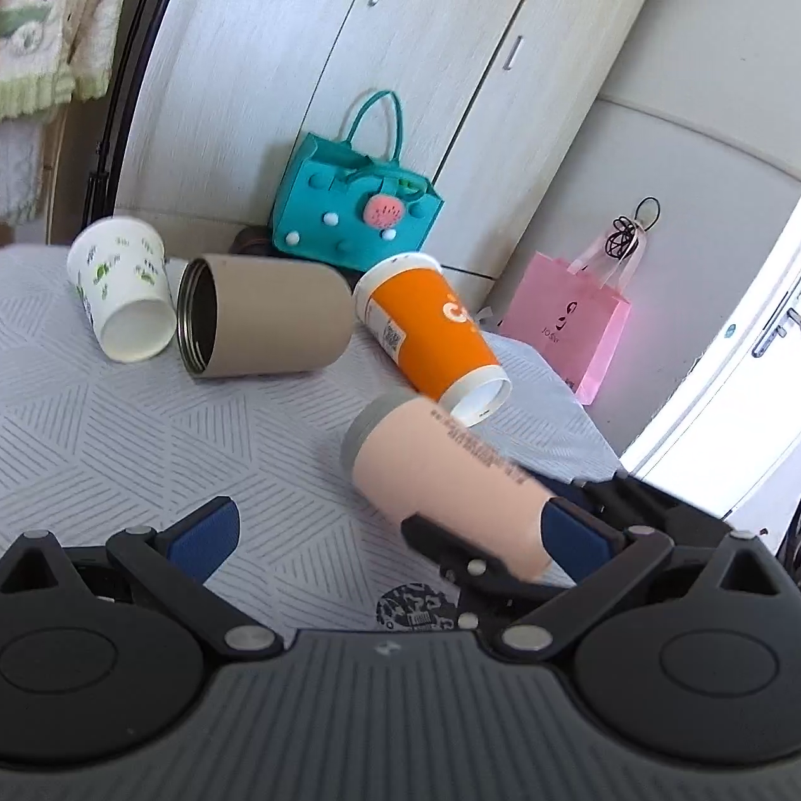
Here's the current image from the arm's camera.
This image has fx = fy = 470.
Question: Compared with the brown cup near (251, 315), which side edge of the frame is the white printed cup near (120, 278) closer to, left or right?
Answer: left

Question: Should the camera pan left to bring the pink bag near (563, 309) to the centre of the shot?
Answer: no

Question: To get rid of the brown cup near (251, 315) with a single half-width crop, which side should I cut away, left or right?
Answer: left

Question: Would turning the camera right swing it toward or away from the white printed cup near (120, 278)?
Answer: away from

